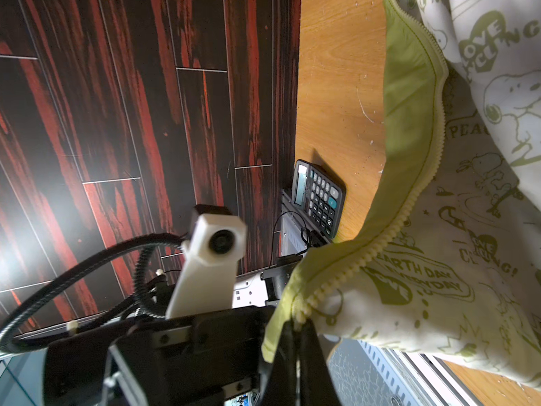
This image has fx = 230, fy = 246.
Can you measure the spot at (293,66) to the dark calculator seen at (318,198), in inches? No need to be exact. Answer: Straight line: 14 inches.
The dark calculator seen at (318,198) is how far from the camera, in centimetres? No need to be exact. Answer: About 48 centimetres.
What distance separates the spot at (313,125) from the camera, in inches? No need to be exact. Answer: 20 inches from the camera.
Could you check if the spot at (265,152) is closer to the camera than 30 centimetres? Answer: no
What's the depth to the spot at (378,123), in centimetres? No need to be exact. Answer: Somewhere near 32 centimetres.
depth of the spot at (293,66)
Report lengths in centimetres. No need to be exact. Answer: Around 60 centimetres.
